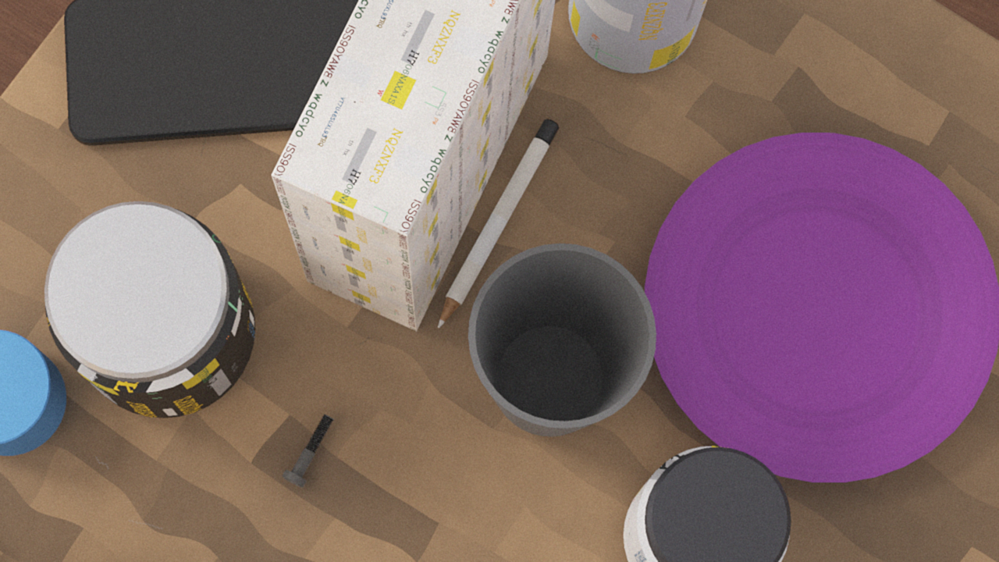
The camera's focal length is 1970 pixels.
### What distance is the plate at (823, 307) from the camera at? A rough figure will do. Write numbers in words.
ninety-seven centimetres

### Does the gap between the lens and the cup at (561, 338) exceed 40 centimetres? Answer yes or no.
yes

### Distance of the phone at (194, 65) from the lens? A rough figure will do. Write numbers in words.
ninety-eight centimetres

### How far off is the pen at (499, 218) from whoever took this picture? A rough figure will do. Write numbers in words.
ninety-seven centimetres

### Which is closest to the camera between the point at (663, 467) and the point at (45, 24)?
the point at (663, 467)

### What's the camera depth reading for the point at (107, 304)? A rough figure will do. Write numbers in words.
eighty-six centimetres

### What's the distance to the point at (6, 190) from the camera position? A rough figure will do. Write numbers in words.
ninety-seven centimetres

